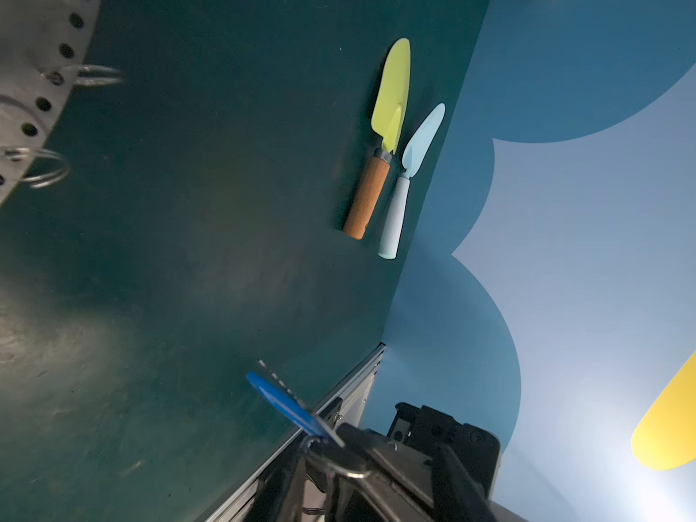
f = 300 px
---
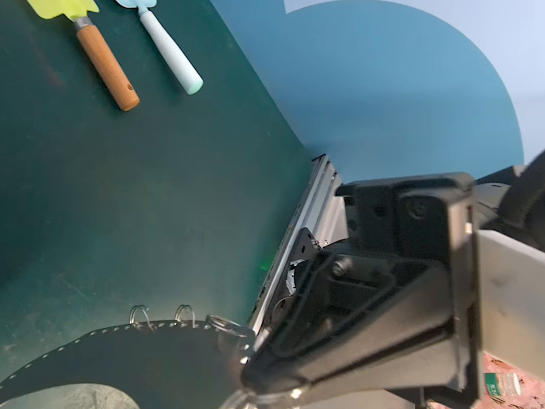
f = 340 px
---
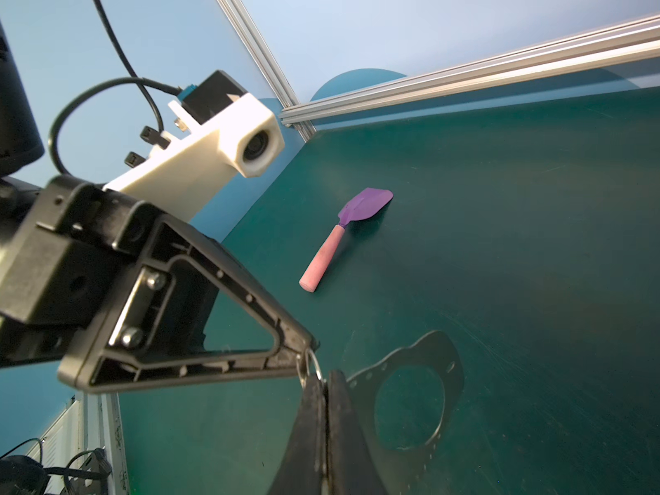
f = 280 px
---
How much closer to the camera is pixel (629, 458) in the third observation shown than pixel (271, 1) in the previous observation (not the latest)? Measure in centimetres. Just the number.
41
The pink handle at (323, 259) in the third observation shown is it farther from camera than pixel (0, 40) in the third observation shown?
yes
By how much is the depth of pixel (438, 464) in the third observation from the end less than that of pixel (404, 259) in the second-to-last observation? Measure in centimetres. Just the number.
6
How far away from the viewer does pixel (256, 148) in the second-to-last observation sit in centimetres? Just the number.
56
